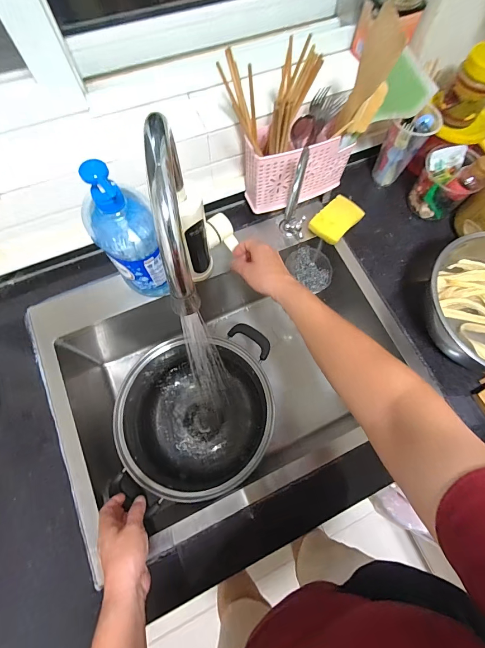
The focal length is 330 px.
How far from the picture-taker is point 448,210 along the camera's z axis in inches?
24.35

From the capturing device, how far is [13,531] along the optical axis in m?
0.503

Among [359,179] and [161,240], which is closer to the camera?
[161,240]

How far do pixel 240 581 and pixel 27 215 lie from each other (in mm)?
963

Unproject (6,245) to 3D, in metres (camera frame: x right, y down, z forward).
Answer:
(-0.413, -0.139, 0.589)

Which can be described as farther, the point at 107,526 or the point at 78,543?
the point at 78,543

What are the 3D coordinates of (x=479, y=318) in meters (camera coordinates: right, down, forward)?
(0.411, -0.012, 0.556)

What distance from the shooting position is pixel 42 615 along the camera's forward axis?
0.480 m

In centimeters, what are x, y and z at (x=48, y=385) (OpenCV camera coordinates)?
(-31.6, 9.9, 56.1)

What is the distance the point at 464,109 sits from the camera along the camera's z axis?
0.535 m

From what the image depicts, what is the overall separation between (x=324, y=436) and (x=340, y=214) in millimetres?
494

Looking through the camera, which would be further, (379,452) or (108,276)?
(108,276)

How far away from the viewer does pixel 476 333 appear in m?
0.553

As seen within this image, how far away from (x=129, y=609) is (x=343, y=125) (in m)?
0.679

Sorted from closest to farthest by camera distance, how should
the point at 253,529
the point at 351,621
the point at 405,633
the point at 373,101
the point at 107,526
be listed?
the point at 405,633, the point at 351,621, the point at 107,526, the point at 373,101, the point at 253,529

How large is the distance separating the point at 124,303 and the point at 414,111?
61.0cm

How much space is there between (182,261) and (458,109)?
58.7 centimetres

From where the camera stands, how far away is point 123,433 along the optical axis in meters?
0.578

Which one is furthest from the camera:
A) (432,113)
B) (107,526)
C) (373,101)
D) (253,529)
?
(253,529)

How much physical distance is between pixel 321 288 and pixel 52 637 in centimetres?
64.9

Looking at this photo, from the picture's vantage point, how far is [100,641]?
0.347 m

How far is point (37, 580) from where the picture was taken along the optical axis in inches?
19.24

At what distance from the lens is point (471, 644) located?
7.85 inches
